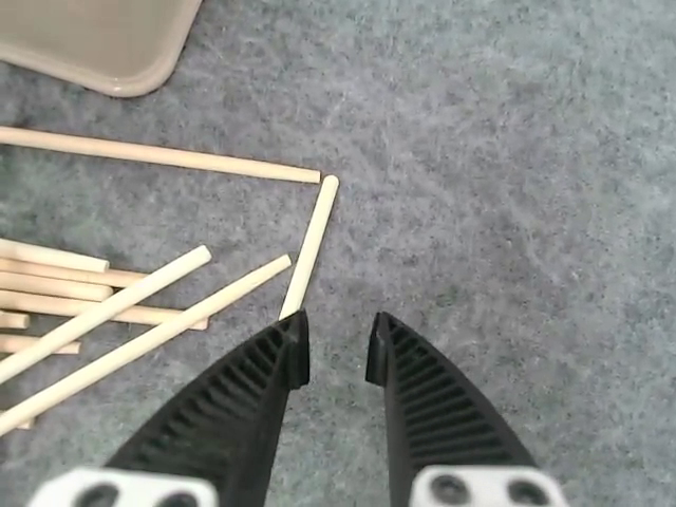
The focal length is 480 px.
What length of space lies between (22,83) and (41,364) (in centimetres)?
10.0

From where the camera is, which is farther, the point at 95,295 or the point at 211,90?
the point at 211,90

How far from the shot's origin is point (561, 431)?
0.543 feet

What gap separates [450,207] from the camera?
0.591ft

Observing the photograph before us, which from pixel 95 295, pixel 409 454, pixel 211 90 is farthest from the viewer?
pixel 211 90

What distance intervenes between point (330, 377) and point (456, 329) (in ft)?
0.157

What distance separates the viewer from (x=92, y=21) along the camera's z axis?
144 mm

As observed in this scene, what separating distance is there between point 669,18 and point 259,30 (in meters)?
0.182

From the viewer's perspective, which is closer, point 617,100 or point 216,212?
point 216,212

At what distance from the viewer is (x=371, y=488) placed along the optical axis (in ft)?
0.507

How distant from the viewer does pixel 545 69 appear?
198 millimetres

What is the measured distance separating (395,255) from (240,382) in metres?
0.088

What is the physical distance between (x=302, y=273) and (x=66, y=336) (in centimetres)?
7.5

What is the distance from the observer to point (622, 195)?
0.618 ft

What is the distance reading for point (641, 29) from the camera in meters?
0.209

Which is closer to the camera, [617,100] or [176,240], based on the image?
[176,240]

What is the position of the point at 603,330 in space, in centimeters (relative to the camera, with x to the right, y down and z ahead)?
(9.8, 3.0, 17.5)

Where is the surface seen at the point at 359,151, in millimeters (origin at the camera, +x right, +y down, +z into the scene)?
(10, -36, 181)

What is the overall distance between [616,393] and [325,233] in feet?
0.386

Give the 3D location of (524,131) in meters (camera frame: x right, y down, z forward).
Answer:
(0.076, -0.046, 0.190)

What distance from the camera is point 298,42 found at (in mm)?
188

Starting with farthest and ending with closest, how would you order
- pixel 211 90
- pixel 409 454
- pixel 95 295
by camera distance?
pixel 211 90
pixel 95 295
pixel 409 454

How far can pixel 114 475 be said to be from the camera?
74 mm
